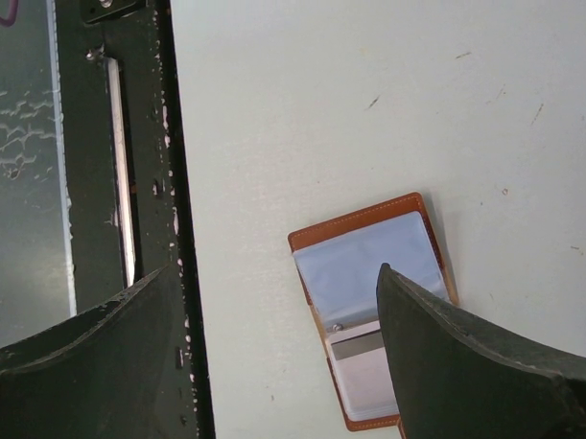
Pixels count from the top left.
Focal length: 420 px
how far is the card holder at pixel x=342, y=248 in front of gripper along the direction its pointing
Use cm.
9.6 cm

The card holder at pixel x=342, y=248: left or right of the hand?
Right

